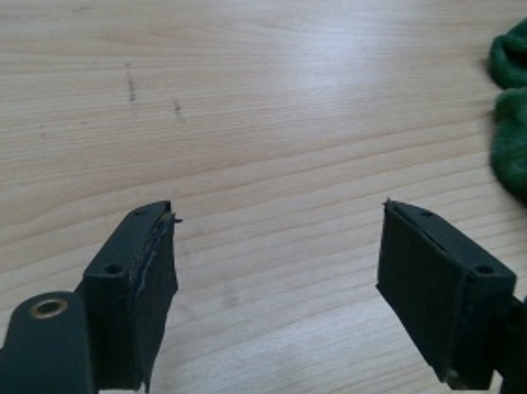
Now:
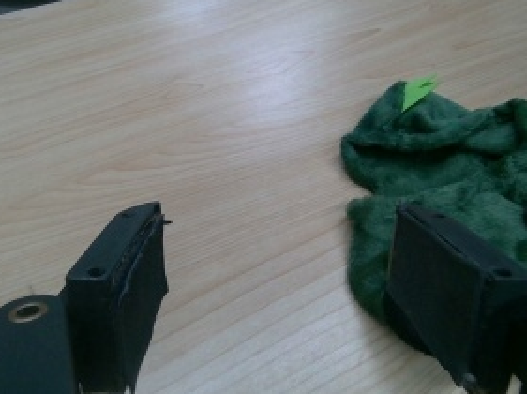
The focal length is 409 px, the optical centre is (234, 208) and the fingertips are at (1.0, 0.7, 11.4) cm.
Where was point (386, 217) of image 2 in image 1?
out of view
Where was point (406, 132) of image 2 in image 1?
out of view
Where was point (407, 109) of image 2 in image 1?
out of view
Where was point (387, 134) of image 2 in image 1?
out of view
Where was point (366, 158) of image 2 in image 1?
[515, 63]
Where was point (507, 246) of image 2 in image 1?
out of view
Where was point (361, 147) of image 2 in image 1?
[512, 51]
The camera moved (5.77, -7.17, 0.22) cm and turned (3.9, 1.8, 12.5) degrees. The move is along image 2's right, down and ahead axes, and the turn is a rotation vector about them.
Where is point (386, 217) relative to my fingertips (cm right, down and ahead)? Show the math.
Same point in image 1: out of view, so can't triangulate
Depth by eye ≈ 21.1 cm
Right of the camera = (x - centre x) * depth / focal length = (386 - 234) * 21.1 / 409 = 7.8 cm
Down from the camera = (y - centre y) * depth / focal length = (217 - 208) * 21.1 / 409 = 0.5 cm
From the fingertips = (right, down, depth) - fingertips = (7.8, 0.5, 21.1) - (1.0, 0.7, 11.4) = (6.8, -0.2, 9.7) cm
Would closing now pinch that exact spot? no
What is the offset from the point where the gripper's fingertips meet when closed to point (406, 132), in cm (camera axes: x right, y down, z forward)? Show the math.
Same point in image 1: out of view, so can't triangulate
Depth by eye ≈ 24.5 cm
Right of the camera = (x - centre x) * depth / focal length = (406 - 234) * 24.5 / 409 = 10.3 cm
Down from the camera = (y - centre y) * depth / focal length = (132 - 208) * 24.5 / 409 = -4.6 cm
From the fingertips = (right, down, depth) - fingertips = (10.3, -4.6, 24.5) - (1.0, 0.7, 11.4) = (9.3, -5.3, 13.1) cm
Would closing now pinch that exact spot? no
